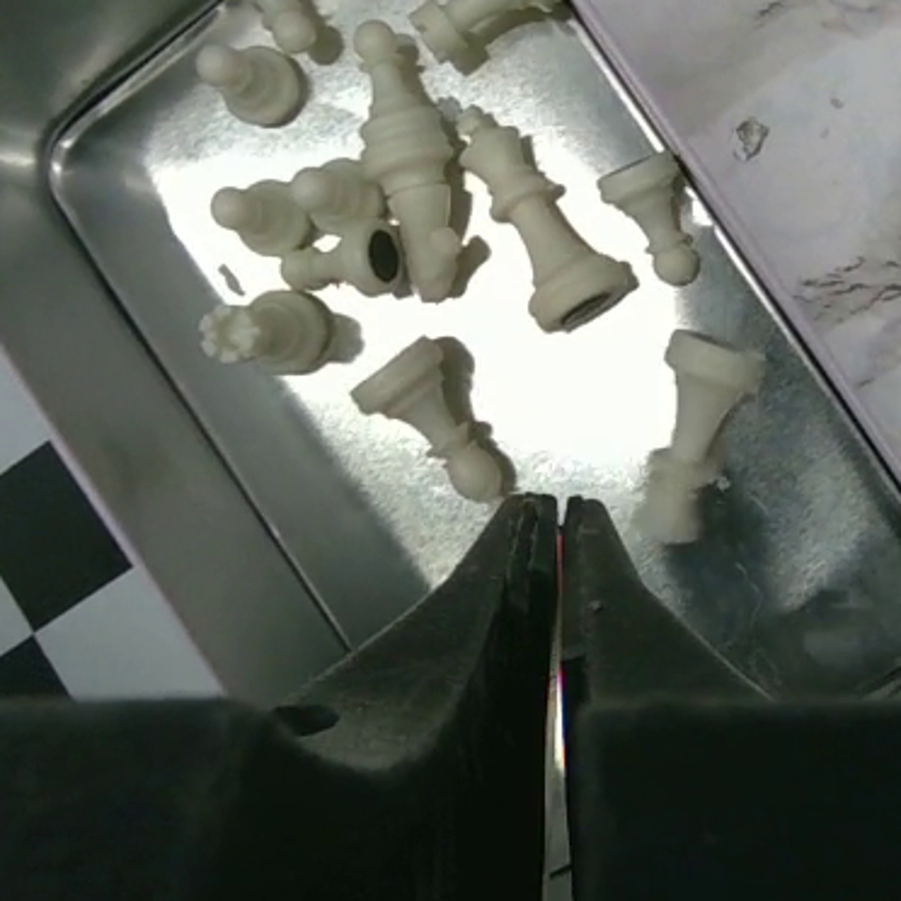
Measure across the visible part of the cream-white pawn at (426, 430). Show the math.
True size ≈ 3.0 cm
Opposite edges: (390, 362), (460, 495)
Apparent size = √((460 - 390)² + (495 - 362)²) = 150 px
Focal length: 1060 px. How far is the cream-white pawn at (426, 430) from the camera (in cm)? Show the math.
Depth = focal length · true size / apparent size = 1060 · 3.0 / 150 = 21.2 cm
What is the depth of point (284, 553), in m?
0.222
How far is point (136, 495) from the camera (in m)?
0.190
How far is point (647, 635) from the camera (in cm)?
9.3
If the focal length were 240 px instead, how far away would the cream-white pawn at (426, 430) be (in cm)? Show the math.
Depth = focal length · true size / apparent size = 240 · 3.0 / 150 = 4.8 cm
